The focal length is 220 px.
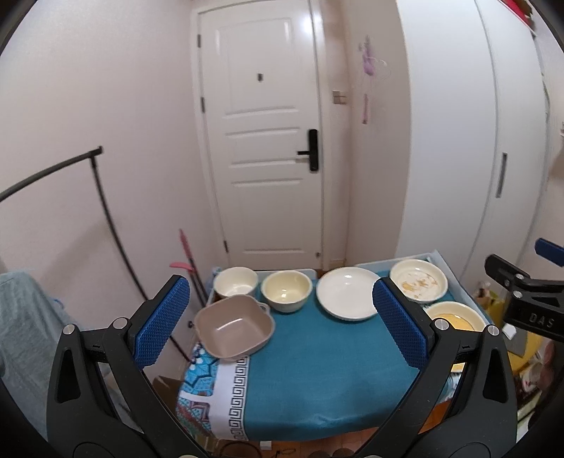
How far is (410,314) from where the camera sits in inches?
2.68

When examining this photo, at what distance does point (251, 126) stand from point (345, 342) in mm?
1297

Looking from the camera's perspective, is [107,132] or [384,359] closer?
[384,359]

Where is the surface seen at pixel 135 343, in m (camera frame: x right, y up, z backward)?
(-0.052, -0.042, -0.054)

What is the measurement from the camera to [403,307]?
7.4 cm

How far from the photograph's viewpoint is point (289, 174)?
1.429 m

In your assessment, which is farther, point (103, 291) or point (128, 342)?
point (103, 291)

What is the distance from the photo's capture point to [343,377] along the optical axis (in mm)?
347

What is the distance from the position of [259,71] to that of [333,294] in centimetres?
131.1

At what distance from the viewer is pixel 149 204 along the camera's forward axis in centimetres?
85.8

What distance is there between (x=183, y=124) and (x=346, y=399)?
1446 mm

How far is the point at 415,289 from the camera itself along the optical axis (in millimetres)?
531

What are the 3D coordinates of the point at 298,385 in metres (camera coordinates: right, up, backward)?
(0.035, -0.329, -0.342)

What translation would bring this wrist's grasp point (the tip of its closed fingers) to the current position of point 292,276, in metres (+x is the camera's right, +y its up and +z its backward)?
(0.032, -0.113, -0.455)

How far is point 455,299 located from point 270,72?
4.830 feet

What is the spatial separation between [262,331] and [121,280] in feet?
2.029

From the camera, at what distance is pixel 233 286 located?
600mm

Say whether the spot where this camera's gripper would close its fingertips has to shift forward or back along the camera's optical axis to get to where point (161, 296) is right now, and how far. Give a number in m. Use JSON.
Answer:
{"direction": "back", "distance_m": 0.051}

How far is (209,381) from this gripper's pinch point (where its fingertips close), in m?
0.403

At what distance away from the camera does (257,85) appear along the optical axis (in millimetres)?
1151

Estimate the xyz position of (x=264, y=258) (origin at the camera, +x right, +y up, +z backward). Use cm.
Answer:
(-14.3, -28.5, -176.9)

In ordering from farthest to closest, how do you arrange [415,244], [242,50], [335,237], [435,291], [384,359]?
[335,237] > [242,50] > [415,244] > [435,291] > [384,359]

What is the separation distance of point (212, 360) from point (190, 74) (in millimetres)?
1554

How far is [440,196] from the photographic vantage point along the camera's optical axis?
0.603 meters

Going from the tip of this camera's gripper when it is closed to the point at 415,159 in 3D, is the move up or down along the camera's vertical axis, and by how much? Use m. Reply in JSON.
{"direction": "up", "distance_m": 0.239}

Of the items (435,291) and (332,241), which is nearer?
(435,291)

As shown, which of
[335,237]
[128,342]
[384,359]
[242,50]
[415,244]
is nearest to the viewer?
[128,342]
